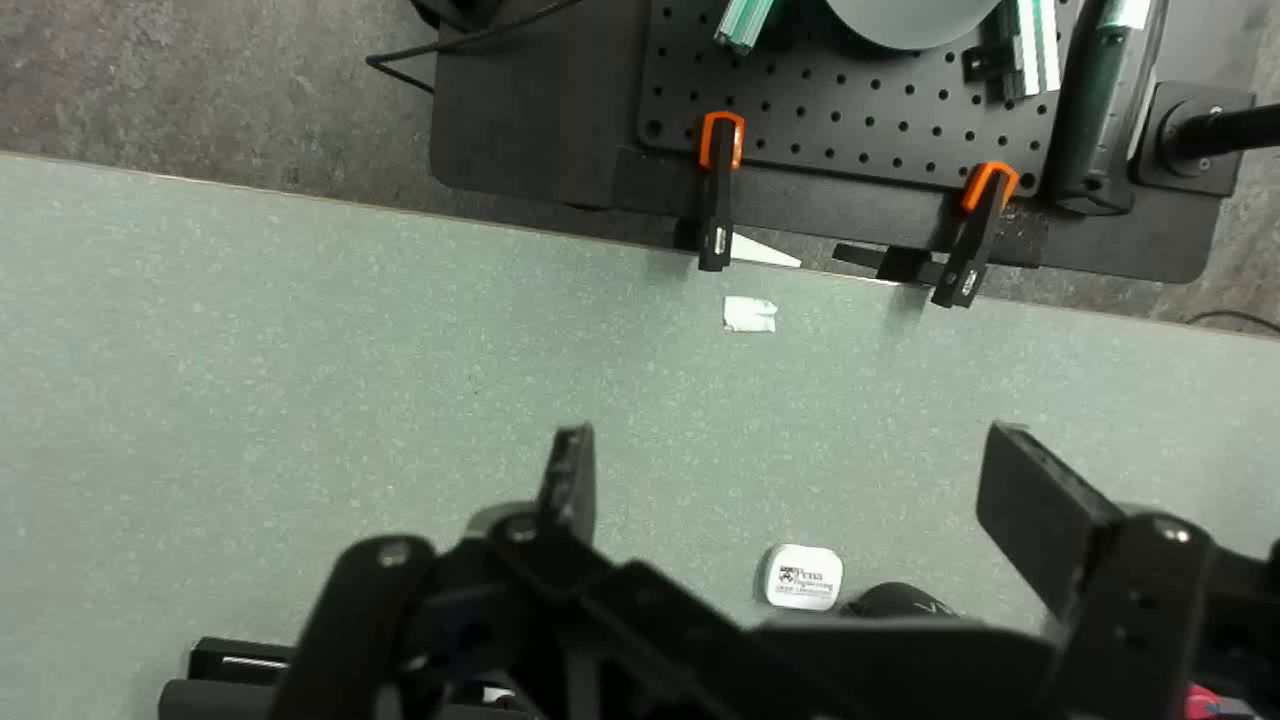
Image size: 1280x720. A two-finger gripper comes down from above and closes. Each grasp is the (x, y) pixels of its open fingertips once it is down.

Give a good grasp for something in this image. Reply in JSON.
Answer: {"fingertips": [[752, 565], [846, 578]]}

